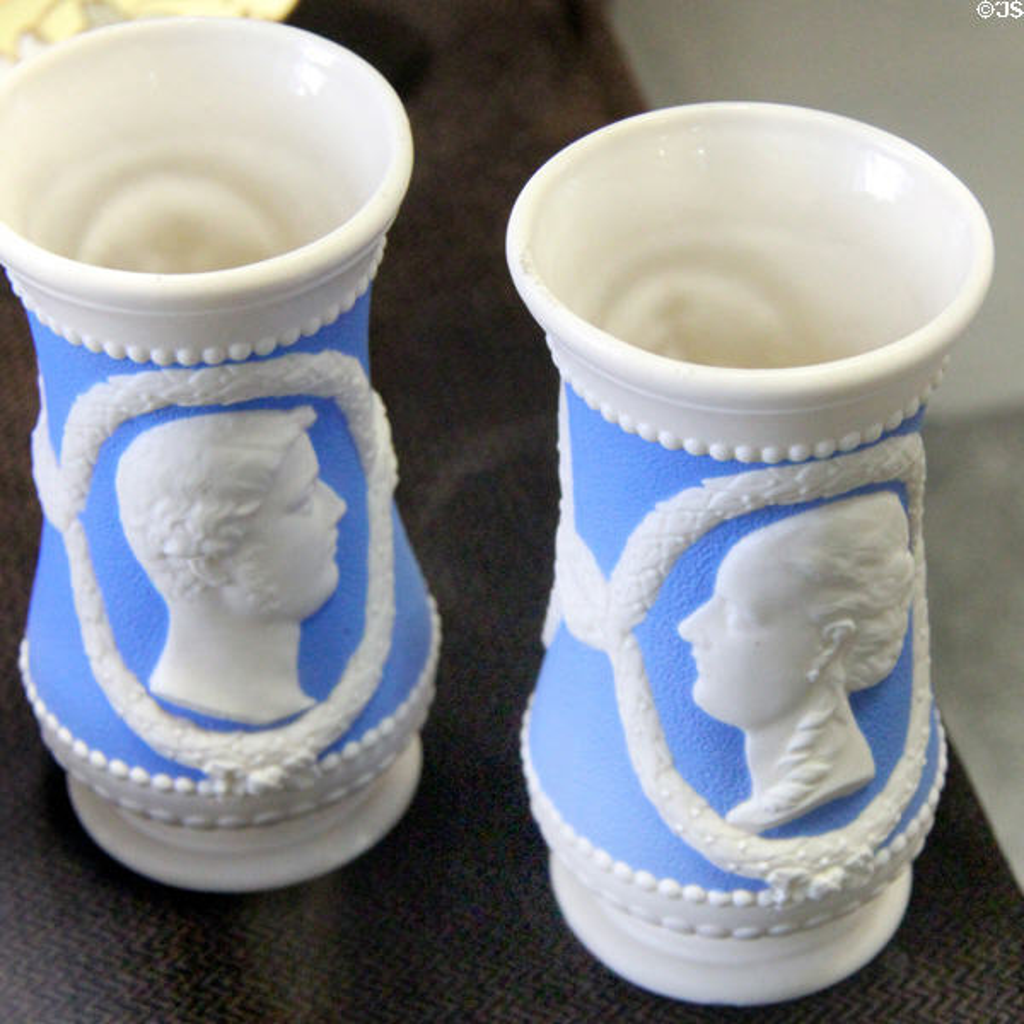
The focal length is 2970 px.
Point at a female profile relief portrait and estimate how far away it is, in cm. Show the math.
Position in the image: (804, 649)
Endpoints: (756, 830), (842, 499)
Apparent size = sqrt((842 - 756)^2 + (830 - 499)^2) = 342 px
Actual size: about 5.1 cm
Depth = focal length * actual size / apparent size = 2970 * 5.1 / 342 = 44.3 cm
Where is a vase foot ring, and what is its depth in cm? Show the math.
Position in the image: (729, 954)
Endpoints: (576, 934), (876, 951)
Apparent size = sqrt((876 - 576)^2 + (951 - 934)^2) = 300 px
Actual size: about 5.0 cm
Depth = focal length * actual size / apparent size = 2970 * 5.0 / 300 = 49.5 cm
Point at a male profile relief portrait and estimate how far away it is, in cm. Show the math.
Position in the image: (232, 553)
Endpoints: (222, 413), (243, 721)
Apparent size = sqrt((243 - 222)^2 + (721 - 413)^2) = 309 px
Actual size: about 4.8 cm
Depth = focal length * actual size / apparent size = 2970 * 4.8 / 309 = 46.1 cm
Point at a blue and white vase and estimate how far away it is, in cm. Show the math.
Position in the image: (741, 535)
Endpoints: (727, 999), (755, 104)
Apparent size = sqrt((755 - 727)^2 + (999 - 104)^2) = 895 px
Actual size: about 13.8 cm
Depth = focal length * actual size / apparent size = 2970 * 13.8 / 895 = 45.8 cm
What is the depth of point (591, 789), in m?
0.47
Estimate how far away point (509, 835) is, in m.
0.52
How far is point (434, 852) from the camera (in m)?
0.52
